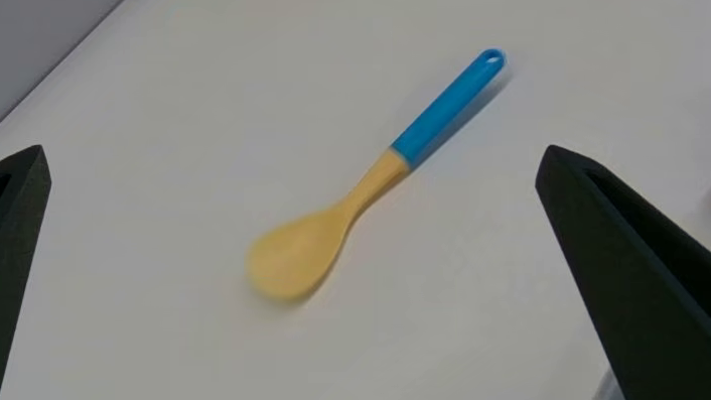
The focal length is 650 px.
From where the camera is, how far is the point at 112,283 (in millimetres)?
378

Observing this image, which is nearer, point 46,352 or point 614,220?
point 614,220

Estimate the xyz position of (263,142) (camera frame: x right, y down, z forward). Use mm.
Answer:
(-57, -35, 394)

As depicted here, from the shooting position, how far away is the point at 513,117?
0.366 metres

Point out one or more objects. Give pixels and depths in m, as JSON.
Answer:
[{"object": "spoon", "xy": [369, 177], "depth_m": 0.360}]

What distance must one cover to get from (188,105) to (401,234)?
0.170 metres

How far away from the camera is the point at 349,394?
1.067 feet

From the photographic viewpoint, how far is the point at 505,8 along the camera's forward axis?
39.4cm

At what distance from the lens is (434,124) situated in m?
0.357

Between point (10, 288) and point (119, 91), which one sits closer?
point (10, 288)

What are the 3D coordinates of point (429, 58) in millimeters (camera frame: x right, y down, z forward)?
(42, -83, 392)

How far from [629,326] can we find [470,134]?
273 mm

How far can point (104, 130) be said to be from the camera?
427mm

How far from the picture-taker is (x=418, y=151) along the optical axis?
35.7cm

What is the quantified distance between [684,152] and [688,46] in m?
0.061

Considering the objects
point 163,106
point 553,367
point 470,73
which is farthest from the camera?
point 163,106

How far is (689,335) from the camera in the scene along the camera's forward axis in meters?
0.088

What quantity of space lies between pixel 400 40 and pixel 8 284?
1.110 feet
